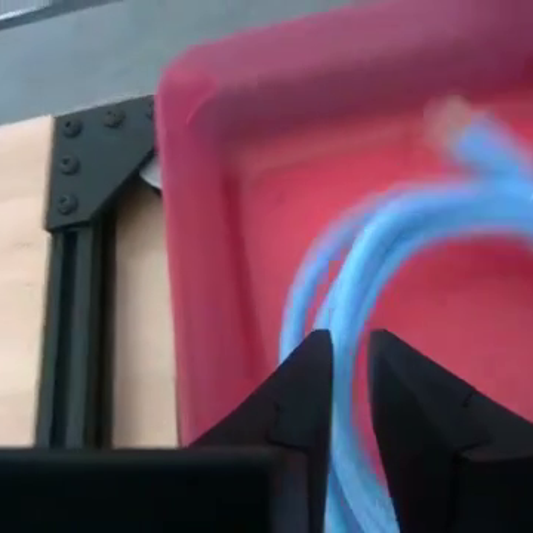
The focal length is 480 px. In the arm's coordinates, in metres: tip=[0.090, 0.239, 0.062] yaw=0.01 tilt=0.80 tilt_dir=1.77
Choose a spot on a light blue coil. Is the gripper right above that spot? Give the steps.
Light blue coil: at (344, 453)
Going straight down, the gripper lands at: (374, 403)
Gap right in the image ≈ -0.006 m
Gap up in the image ≈ -0.020 m
Image right, in the arm's axes = (cos(yaw), sin(yaw)) = (cos(0.01), sin(0.01)) = (1.000, 0.010)
Image up, in the arm's axes = (-sin(yaw), cos(yaw)) = (-0.010, 1.000)
Move = gap right × image right + gap up × image up = -0.006 × (1.000, 0.010) + (-0.020) × (-0.010, 1.000) = (-0.006, -0.020) m
Target = tip + move = (0.090, 0.239) + (-0.006, -0.020) = (0.084, 0.219) m
Distance to move = √((-0.006)² + (-0.020)²) = 0.021 m
Lined up (within 0.02 m)? 0.021 ≥ 0.02, so no
